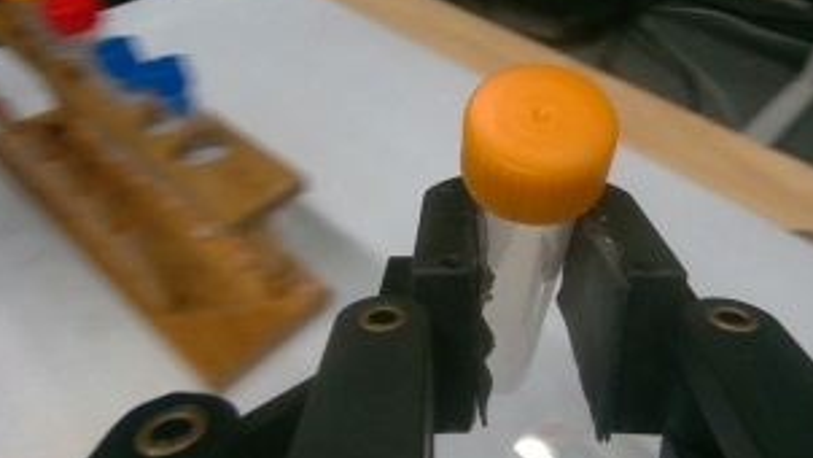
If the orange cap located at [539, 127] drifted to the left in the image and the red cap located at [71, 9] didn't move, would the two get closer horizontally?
Yes.
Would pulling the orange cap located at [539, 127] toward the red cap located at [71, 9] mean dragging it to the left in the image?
Yes.
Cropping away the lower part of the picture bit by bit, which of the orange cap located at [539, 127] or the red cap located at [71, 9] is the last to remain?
The red cap.
